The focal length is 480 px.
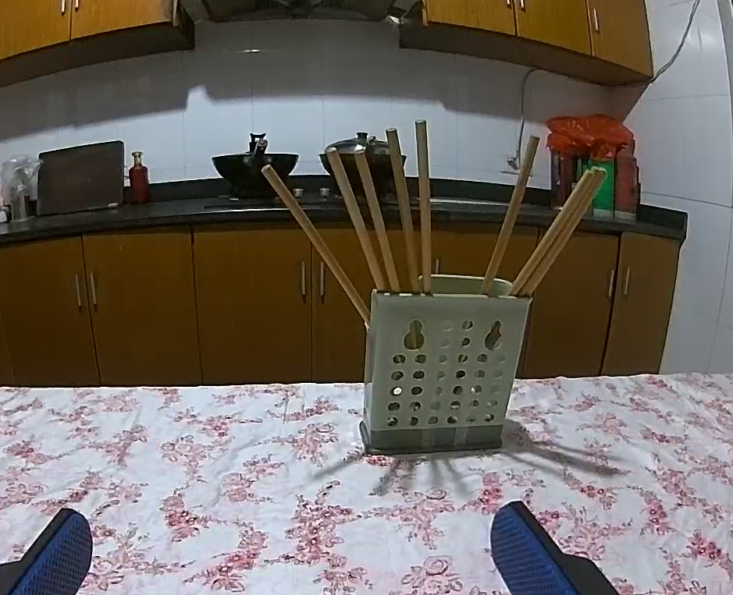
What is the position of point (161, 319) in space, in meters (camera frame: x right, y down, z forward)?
(-0.678, 0.061, 1.499)

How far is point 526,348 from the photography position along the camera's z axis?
1.750 metres

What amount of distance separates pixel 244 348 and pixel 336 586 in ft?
4.533

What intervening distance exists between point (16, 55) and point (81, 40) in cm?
28.7

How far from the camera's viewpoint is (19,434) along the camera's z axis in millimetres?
372

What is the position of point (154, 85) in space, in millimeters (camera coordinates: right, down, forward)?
(-874, -968, 1827)

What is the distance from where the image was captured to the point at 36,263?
137.0 cm

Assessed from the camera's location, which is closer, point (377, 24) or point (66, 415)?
point (66, 415)

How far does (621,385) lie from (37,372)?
1785mm

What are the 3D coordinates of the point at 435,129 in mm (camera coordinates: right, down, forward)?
(328, -765, 2082)

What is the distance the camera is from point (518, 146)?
2.162 m

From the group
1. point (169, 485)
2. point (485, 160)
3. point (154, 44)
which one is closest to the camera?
point (169, 485)

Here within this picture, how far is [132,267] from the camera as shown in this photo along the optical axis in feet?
4.729

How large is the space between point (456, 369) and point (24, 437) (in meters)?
0.415

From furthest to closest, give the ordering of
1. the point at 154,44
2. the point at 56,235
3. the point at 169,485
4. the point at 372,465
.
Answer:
the point at 154,44, the point at 56,235, the point at 372,465, the point at 169,485

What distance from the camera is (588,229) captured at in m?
1.682

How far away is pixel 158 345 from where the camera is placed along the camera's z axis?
1517 millimetres

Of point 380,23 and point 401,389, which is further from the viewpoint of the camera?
point 380,23

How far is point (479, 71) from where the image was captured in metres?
2.052

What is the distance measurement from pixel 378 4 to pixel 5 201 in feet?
5.969

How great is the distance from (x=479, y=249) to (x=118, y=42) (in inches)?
62.62

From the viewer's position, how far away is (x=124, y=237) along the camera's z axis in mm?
1414
